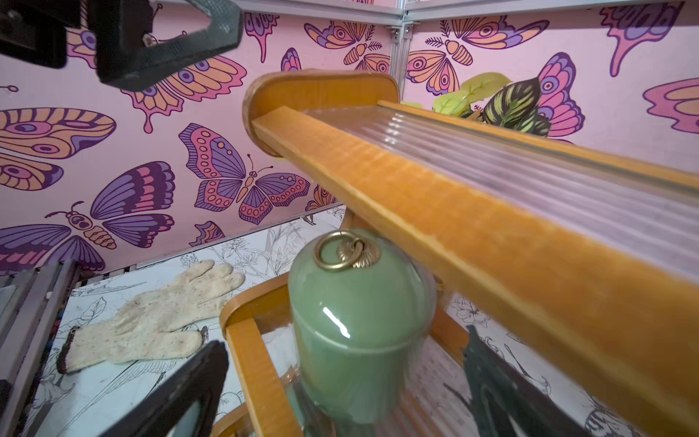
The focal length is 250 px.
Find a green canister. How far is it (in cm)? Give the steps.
Position in the image: (362, 295)
Edges: (290, 299), (418, 352)
Size in the image = √((418 - 290)² + (352 - 299)²) = 139 px
Real size ≈ 6.4 cm
Distance from the camera = focal length · real size / size in the image = 250 · 6.4 / 139 = 11.5 cm
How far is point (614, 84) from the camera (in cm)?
34.6
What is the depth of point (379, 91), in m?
0.166
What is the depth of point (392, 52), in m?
0.614
